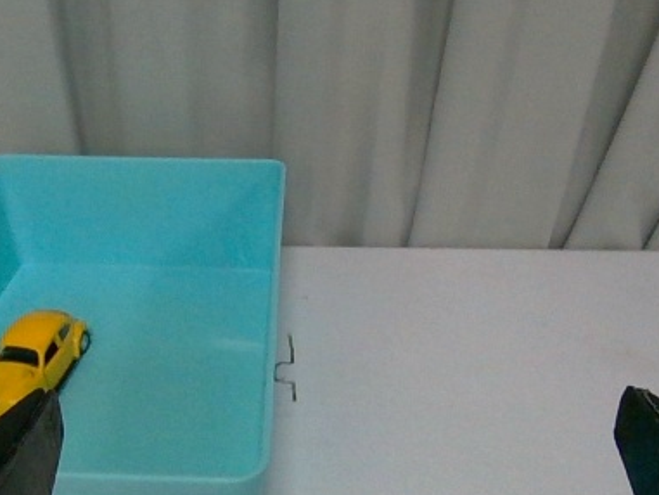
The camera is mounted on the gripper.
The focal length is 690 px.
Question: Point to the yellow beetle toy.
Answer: (28,362)

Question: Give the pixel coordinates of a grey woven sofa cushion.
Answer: Not in this picture

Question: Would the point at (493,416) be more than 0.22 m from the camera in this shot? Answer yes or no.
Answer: Yes

